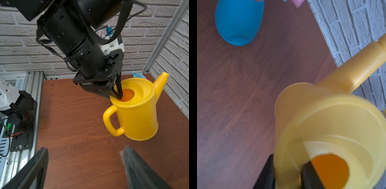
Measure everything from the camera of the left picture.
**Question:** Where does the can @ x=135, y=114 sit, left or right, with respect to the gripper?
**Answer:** right

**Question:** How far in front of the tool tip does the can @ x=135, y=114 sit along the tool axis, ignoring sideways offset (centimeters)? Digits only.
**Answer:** 11.0

